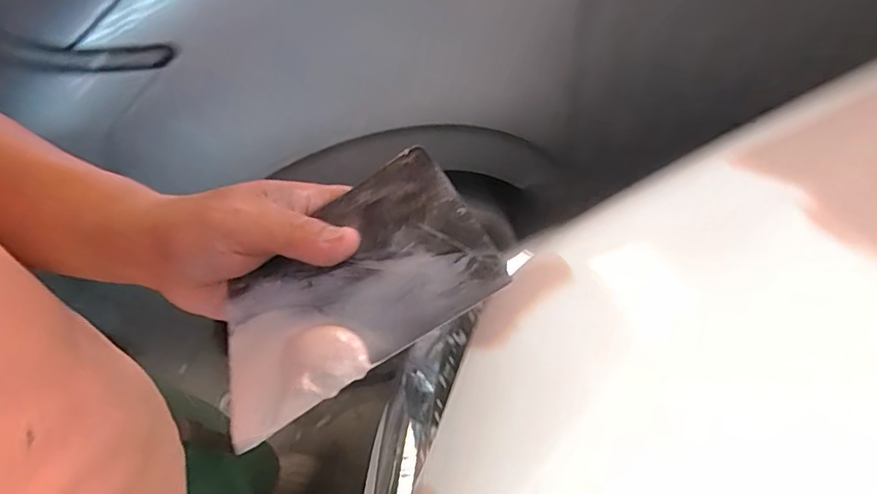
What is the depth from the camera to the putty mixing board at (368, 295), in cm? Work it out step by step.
Edges: (231, 442), (507, 258)
True span across the line of sight ≈ 15.4 cm
Apparent span = √((507 − 231)² + (442 − 258)²) = 332 px
Focal length ≈ 530 px
Distance = focal length × true span ÷ apparent span = 530 × 15.4 ÷ 332 = 24.6 cm
